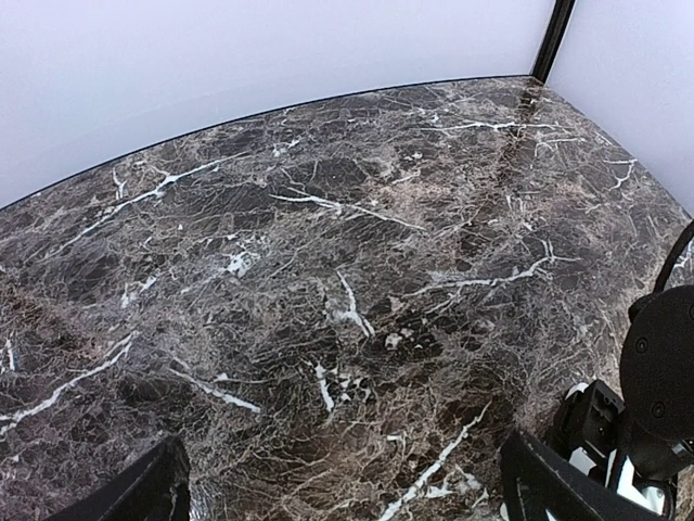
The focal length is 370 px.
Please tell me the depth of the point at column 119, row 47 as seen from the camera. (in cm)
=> 35.5 centimeters.
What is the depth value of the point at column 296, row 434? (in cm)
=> 25.8 centimeters.
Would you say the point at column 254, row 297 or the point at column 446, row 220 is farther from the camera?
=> The point at column 446, row 220.
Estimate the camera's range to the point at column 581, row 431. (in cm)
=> 16.6 centimeters.
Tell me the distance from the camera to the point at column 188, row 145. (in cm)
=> 45.4 centimeters.
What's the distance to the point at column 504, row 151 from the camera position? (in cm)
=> 48.2 centimeters.
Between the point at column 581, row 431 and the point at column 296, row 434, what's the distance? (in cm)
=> 19.6 centimeters.
